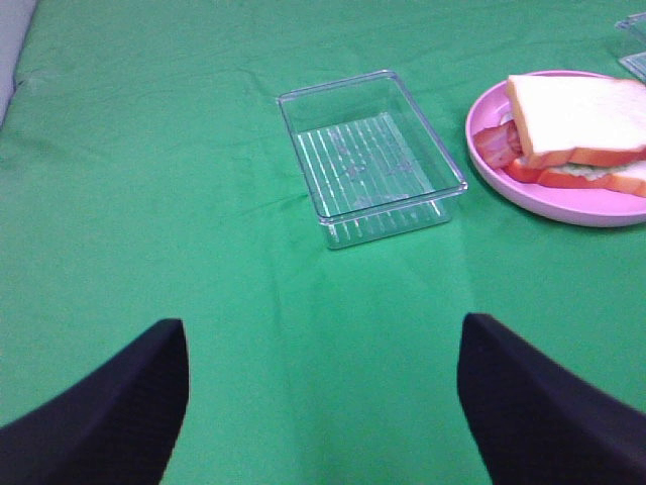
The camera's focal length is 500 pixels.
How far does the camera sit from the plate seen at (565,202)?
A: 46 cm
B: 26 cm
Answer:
A
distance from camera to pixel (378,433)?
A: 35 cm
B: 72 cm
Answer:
A
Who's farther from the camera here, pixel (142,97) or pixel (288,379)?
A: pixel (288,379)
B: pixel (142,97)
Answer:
B
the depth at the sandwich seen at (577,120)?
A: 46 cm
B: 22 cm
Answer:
A
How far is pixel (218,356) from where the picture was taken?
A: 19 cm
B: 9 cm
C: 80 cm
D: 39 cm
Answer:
D
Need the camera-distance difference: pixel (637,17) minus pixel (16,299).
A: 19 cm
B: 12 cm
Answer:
B
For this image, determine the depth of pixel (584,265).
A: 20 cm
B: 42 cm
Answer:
B
